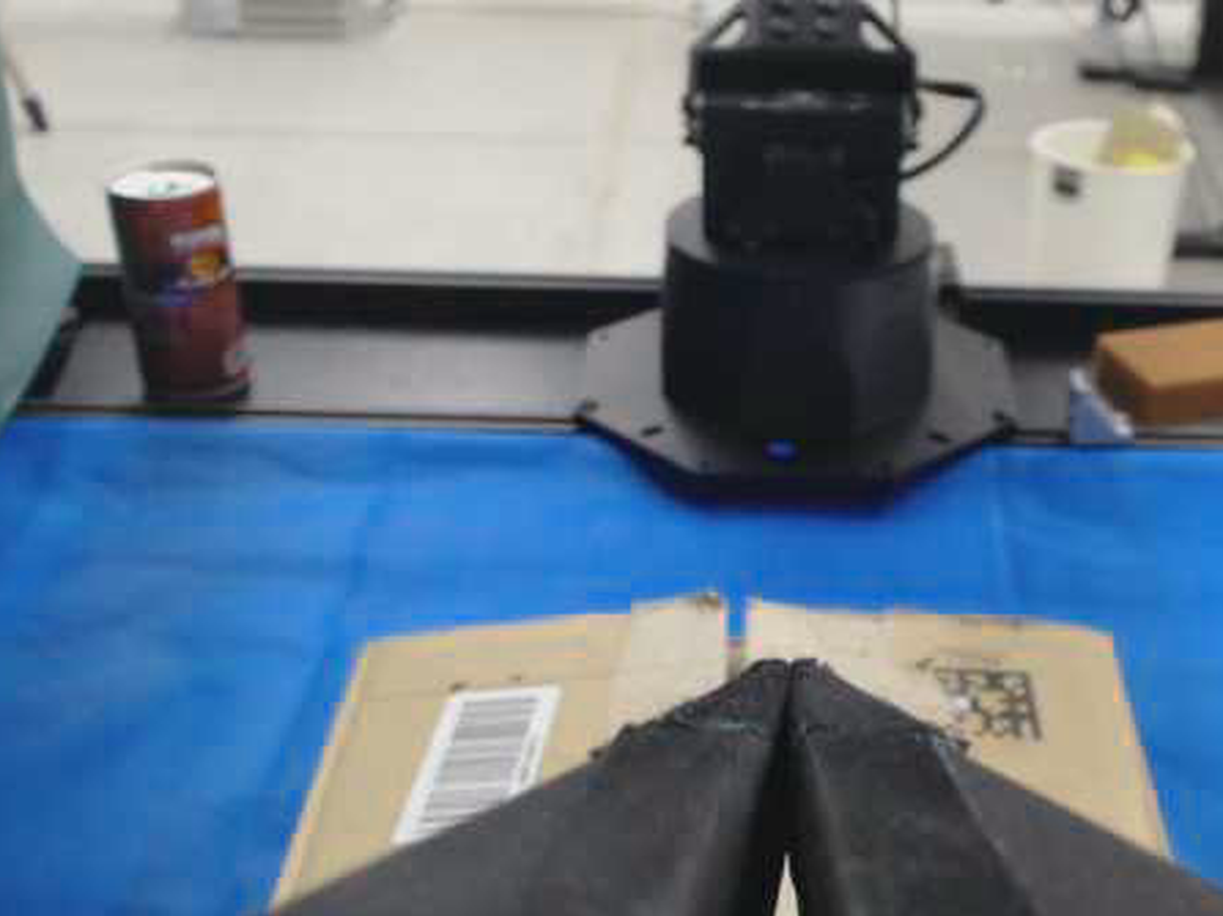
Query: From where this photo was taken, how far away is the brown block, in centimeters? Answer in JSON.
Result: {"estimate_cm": 85.3}
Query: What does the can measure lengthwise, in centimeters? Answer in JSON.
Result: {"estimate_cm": 12.2}
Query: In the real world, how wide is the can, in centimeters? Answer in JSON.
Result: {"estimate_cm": 5.4}
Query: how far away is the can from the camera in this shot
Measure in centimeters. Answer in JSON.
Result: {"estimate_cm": 83.6}
